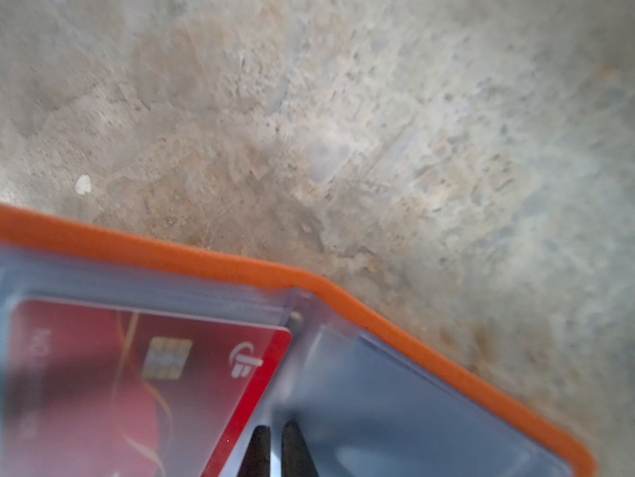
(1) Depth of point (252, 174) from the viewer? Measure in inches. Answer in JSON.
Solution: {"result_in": 3.5}
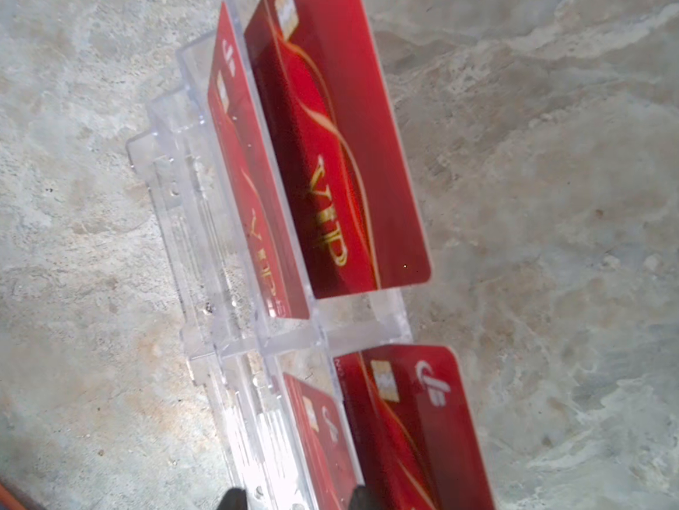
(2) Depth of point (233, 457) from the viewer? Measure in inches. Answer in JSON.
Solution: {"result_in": 8.1}
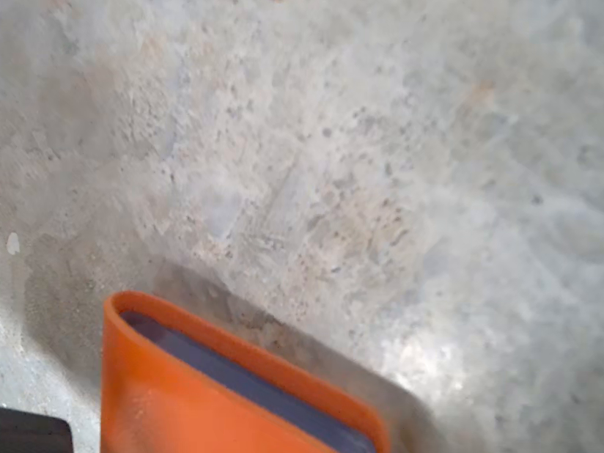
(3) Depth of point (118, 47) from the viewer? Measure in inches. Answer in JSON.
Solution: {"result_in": 4.6}
